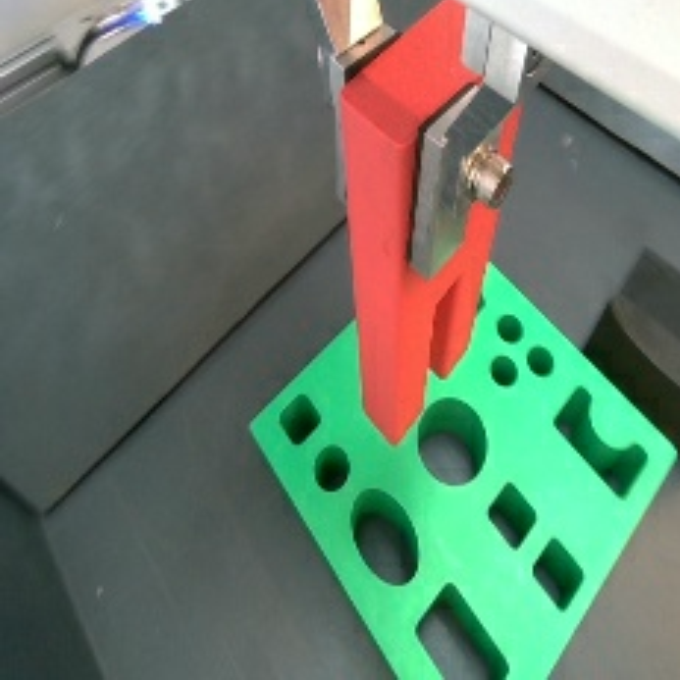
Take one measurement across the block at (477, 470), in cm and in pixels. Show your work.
True size ≈ 23.0 cm
Opposite edges: (349, 599), (586, 362)
Apparent size = √((586 - 349)² + (599 - 362)²) = 335 px
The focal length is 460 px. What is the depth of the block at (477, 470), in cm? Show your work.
Depth = focal length · true size / apparent size = 460 · 23.0 / 335 = 31.6 cm
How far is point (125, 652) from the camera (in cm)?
33.6
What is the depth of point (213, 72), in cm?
41.5
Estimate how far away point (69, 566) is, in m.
0.363
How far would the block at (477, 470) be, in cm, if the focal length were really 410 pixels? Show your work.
Depth = focal length · true size / apparent size = 410 · 23.0 / 335 = 28.1 cm
